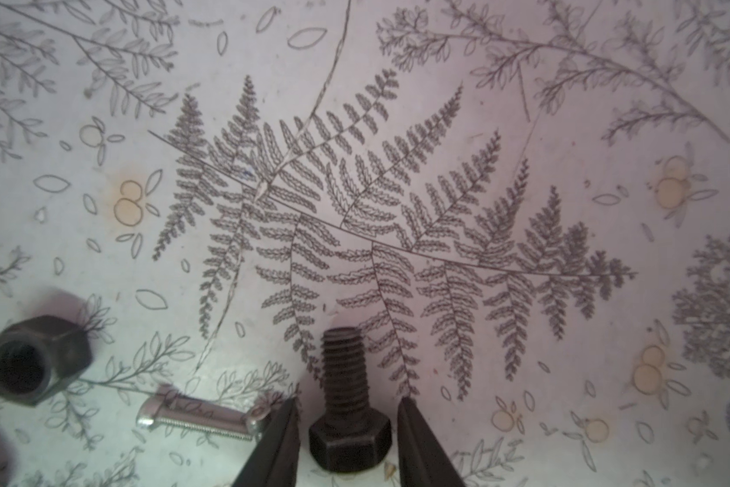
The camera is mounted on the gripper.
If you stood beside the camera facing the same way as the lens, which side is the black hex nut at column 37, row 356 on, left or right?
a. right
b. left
b.
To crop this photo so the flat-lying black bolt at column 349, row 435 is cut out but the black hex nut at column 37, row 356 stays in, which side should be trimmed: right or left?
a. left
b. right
b.
